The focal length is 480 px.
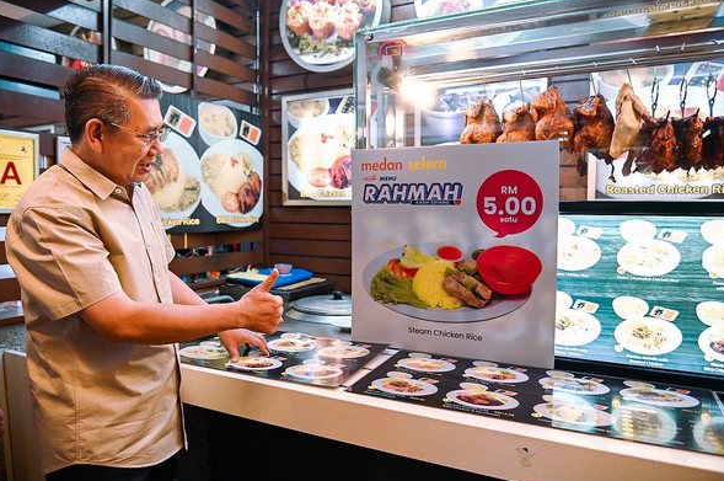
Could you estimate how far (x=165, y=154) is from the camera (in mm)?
2426

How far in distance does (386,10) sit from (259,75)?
921mm

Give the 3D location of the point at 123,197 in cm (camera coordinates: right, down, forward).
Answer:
(-65, -12, 132)

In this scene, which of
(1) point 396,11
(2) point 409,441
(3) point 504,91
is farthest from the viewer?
(1) point 396,11

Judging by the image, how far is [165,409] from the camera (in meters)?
1.34

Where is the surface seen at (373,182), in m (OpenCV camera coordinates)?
(0.04, -0.20, 1.64)

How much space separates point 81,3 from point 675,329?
99.1 inches

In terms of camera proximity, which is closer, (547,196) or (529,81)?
(547,196)

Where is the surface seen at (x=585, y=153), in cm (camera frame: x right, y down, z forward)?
(72, -28, 155)

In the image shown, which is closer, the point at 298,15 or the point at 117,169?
the point at 117,169

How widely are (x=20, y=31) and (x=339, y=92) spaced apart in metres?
1.47

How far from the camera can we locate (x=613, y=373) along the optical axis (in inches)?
52.9

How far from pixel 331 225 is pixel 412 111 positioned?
1100 mm

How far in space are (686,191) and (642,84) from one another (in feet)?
1.45

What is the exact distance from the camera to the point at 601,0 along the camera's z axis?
4.45 ft

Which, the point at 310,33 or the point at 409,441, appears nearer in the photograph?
the point at 409,441

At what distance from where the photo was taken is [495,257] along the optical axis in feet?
4.77

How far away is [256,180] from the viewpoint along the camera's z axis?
2955 millimetres

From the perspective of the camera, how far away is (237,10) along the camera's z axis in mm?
2942

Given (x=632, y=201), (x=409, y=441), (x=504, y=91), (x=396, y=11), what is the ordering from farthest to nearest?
(x=396, y=11), (x=504, y=91), (x=632, y=201), (x=409, y=441)

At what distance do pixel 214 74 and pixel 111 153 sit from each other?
6.11 feet

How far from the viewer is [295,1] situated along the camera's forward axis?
2.74m

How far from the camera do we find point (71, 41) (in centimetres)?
203
